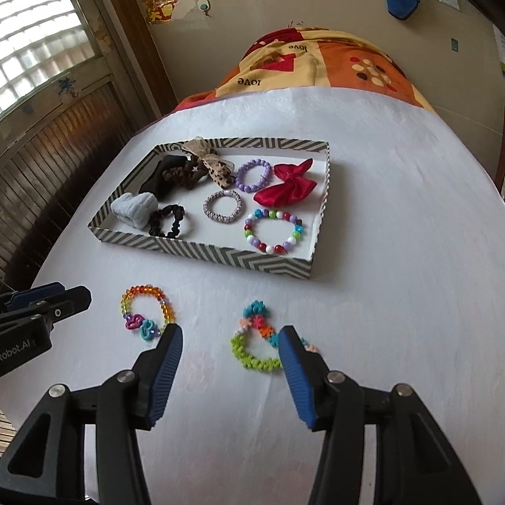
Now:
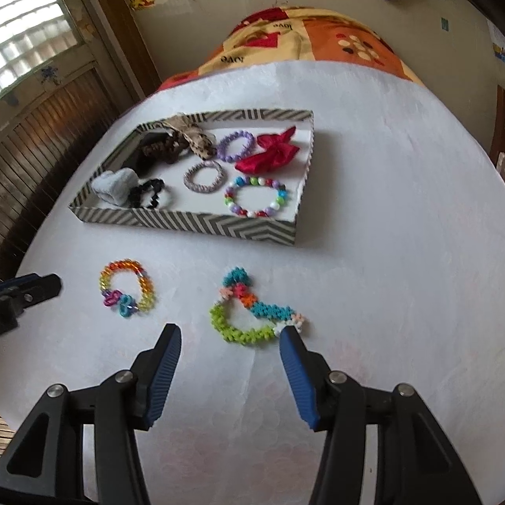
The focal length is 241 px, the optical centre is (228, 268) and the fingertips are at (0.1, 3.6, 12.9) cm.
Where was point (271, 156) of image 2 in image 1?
[289, 189]
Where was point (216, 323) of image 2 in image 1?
[237, 352]
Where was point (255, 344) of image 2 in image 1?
[271, 372]
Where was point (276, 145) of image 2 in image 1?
[293, 178]
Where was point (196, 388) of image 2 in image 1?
[215, 410]
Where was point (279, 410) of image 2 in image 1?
[290, 430]
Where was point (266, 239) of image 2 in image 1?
[283, 274]
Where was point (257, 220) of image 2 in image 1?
[276, 257]
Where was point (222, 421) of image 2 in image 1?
[238, 440]
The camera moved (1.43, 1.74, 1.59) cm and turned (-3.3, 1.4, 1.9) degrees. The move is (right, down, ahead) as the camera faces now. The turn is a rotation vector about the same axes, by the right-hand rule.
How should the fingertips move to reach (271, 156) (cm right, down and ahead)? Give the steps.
Match in image 1: (289, 189)
Lens distortion: too large to triangulate
Depth: about 26.3 cm
Right of the camera: about 5.2 cm
Down from the camera: about -13.4 cm
Offset = (right, down, depth) - fingertips = (5.2, -13.4, 26.3) - (0.1, 3.6, 12.9) = (5.1, -17.0, 13.4) cm
If I closed now, would that point be between the fingertips? no
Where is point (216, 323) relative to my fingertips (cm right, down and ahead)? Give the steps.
Match in image 1: (237, 352)
Lens distortion: small
Without the rotation = (237, 352) rotated by (3.3, -1.4, -1.9) degrees = (233, 336)
Shift in x = 233 - 216 = 17 px
Pixels from centre = 233 - 228 = 5 px
Depth = (focal length * move right - pixels from centre * move ahead) / shift = (241 * 1.43 - 5 * 1.59) / 17 = (344.63 - 7.95) / 17 = 336.68 / 17 = 19.8 cm
Right of the camera: about -0.9 cm
Down from the camera: about 4.7 cm
Offset = (right, down, depth) - fingertips = (-0.9, 4.7, 19.8) - (0.1, 3.6, 12.9) = (-1.0, 1.1, 6.9) cm
If I closed now, would that point be between the fingertips? no
